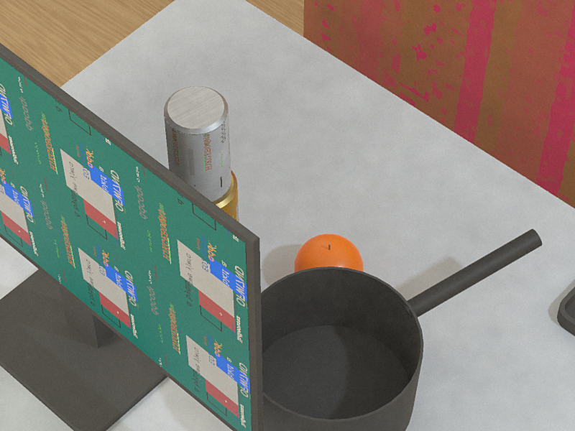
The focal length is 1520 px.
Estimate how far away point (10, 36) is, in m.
3.053
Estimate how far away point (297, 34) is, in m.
2.085
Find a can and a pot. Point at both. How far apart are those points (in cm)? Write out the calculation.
Can: at (199, 139), depth ~ 153.6 cm
Pot: at (353, 344), depth ~ 177.2 cm
Gap across the image ~ 28.2 cm
Depth gap = 177.2 - 153.6 = 23.6 cm
Total distance = sqrt(gap across the image**2 + depth gap**2) = sqrt(28.2**2 + 23.6**2) = 36.8 cm
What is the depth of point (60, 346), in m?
1.762
